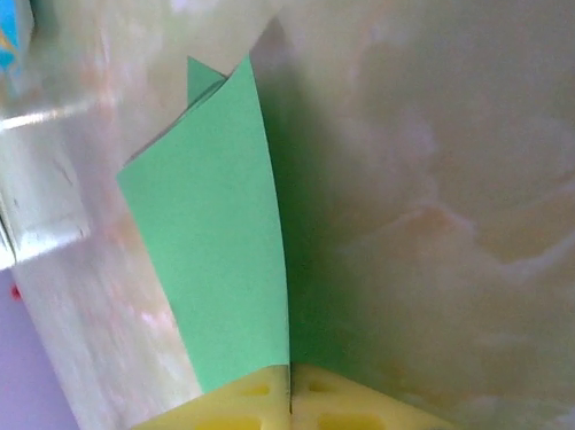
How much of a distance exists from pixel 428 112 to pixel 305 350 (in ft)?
0.225

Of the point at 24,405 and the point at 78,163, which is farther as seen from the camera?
the point at 24,405

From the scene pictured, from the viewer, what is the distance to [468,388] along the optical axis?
7.6cm

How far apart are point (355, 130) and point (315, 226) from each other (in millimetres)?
24

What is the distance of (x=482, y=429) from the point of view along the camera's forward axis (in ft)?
0.253

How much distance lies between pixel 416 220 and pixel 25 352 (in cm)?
76.1

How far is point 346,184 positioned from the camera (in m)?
0.081

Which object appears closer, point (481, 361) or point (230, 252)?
point (481, 361)

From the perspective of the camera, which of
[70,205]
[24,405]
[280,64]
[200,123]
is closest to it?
[280,64]

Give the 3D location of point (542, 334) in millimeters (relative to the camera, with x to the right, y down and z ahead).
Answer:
(36, 17, 63)

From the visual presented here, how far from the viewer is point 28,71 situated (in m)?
0.211

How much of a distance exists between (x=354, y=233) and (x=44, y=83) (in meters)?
0.179

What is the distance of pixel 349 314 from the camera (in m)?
0.093

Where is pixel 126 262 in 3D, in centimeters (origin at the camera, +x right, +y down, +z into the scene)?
(-7.1, 2.1, 19.6)

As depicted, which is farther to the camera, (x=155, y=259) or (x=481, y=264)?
(x=155, y=259)

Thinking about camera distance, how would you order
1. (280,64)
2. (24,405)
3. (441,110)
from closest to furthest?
(441,110)
(280,64)
(24,405)

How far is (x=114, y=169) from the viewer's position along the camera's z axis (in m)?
0.169

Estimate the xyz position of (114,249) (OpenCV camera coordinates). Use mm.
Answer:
(-80, 16, 205)

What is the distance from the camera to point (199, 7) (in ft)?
0.314

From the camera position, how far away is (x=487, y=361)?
0.235 ft

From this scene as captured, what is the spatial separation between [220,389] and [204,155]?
0.188 feet

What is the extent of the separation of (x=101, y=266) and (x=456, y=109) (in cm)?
21.3

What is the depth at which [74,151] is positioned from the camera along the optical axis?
0.655 feet
